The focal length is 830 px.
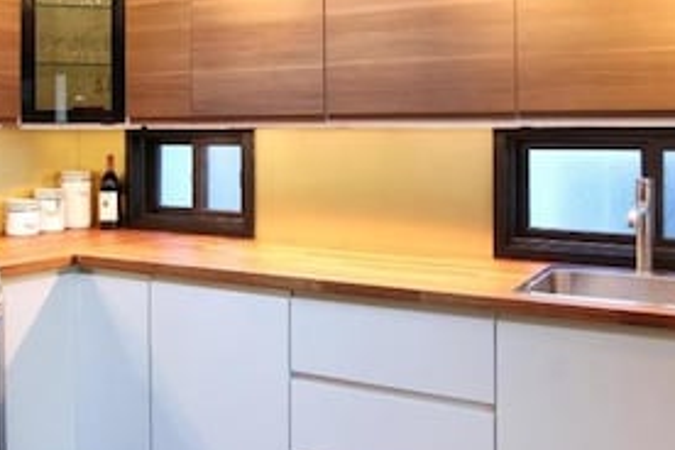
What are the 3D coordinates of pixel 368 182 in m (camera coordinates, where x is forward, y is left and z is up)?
(3.00, -0.11, 0.16)

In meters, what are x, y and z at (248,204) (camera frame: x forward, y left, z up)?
(3.26, 0.36, 0.08)

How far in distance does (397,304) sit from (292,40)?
3.30 ft

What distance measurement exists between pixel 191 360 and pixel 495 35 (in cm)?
137

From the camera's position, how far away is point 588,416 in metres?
2.08

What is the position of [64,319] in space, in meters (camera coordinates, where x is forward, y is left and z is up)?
(2.82, 0.95, -0.33)

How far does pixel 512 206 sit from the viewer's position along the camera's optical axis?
2762mm

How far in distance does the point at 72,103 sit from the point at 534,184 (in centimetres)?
172

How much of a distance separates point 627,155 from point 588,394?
2.95 feet

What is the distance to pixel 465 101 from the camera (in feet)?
8.14

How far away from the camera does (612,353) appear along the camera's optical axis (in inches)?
80.4

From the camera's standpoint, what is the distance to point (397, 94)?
102 inches

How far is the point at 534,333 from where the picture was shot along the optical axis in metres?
2.13

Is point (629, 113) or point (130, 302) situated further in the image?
point (130, 302)

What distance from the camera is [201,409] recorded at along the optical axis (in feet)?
8.69

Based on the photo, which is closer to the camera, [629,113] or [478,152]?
[629,113]

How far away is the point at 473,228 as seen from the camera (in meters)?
2.81

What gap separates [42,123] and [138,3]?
0.58 metres

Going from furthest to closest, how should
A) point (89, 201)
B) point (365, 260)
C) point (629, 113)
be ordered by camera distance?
1. point (89, 201)
2. point (365, 260)
3. point (629, 113)

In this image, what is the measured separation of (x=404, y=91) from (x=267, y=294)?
757 millimetres

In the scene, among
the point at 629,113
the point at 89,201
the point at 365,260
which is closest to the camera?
the point at 629,113

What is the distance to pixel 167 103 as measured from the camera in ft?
9.95
